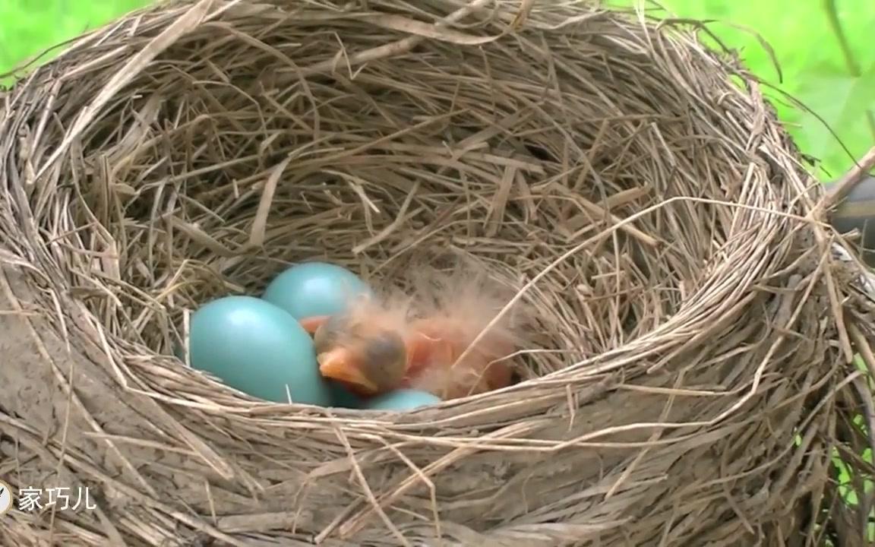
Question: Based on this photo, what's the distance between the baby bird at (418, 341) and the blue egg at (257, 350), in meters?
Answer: 0.039

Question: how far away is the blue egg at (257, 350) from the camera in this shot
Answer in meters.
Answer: 0.276

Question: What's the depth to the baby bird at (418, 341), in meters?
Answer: 0.303

